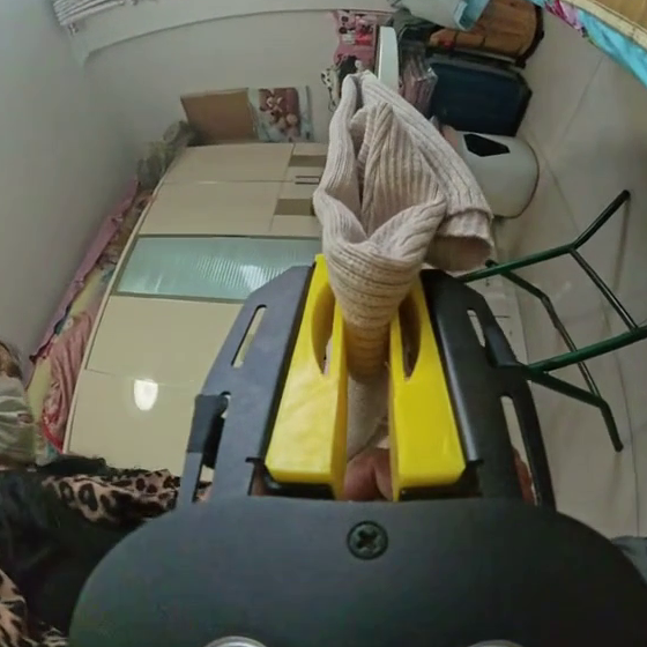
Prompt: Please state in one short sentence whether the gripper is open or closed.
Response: The gripper is closed around the item it holds.

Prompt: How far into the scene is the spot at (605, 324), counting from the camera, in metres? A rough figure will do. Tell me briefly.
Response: The depth is 0.9 metres.

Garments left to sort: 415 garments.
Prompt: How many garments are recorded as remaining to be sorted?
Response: 415 garments

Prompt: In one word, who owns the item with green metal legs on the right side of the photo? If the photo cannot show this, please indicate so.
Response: Unknown

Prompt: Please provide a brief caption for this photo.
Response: Yellow-jawed gripper holding beige ribbed fabric

